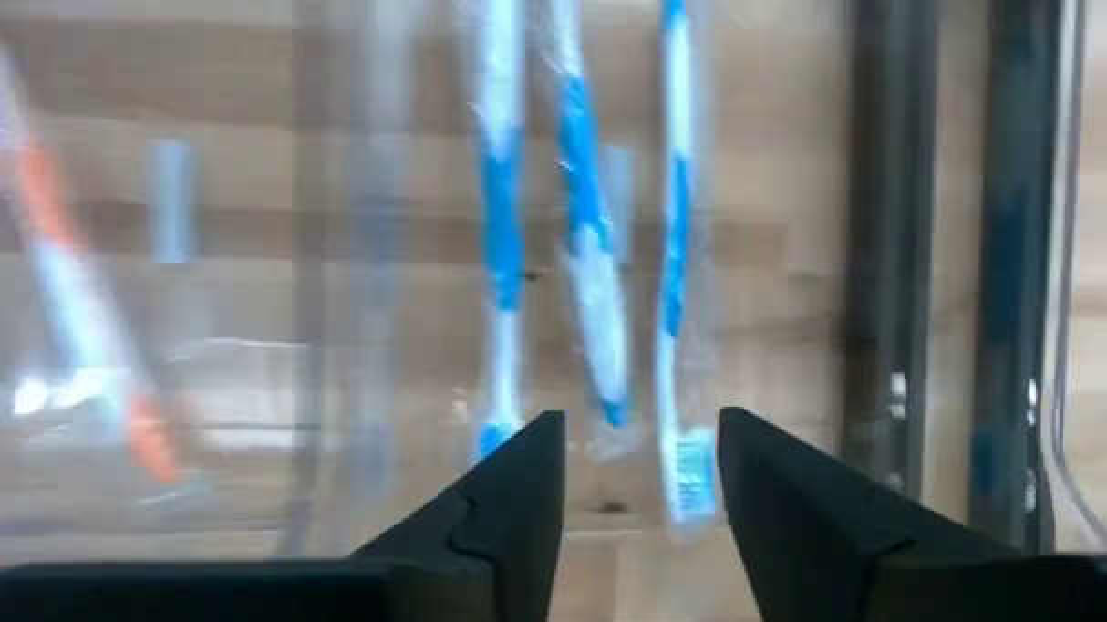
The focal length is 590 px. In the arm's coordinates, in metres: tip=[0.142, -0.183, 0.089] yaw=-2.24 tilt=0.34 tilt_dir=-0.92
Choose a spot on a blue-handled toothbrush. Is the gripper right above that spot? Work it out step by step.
Blue-handled toothbrush: at (500, 39)
Going straight down, the gripper lands at: (601, 371)
Offset right in the picture ~ -0.034 m
Offset up in the picture ~ 0.109 m
Picture right, in the arm's axes = (cos(yaw), sin(yaw)) = (cos(-2.24), sin(-2.24)) = (-0.620, -0.784)
Picture up, in the arm's axes = (-sin(yaw), cos(yaw)) = (0.784, -0.620)
Move = offset right * picture right + offset up * picture up = -0.034 * (-0.620, -0.784) + 0.109 * (0.784, -0.620) = (0.107, -0.041) m
Target = tip + move = (0.142, -0.183) + (0.107, -0.041) = (0.249, -0.224) m
Distance to move = sqrt(0.107**2 + (-0.041)**2) = 0.115 m
Lined up (within 0.02 m)? 0.115 >= 0.02, so no
